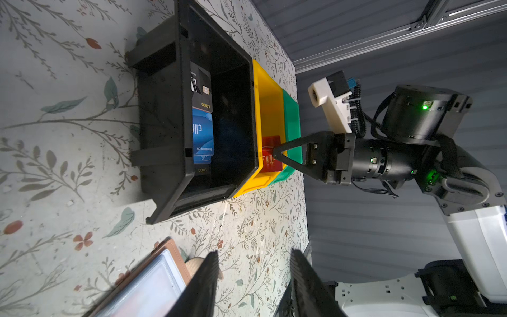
Vertical direction in the photo, the blue VIP card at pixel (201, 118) to the black bin at pixel (162, 181): down.
The direction the black bin at pixel (162, 181) must move sideways to be horizontally centred in the image is right.
Judged by distance to the camera, the black bin at pixel (162, 181) versus the blue VIP card is closer.
To line up with the gripper, the blue VIP card should be shifted sideways, as seen in the image, to the right.
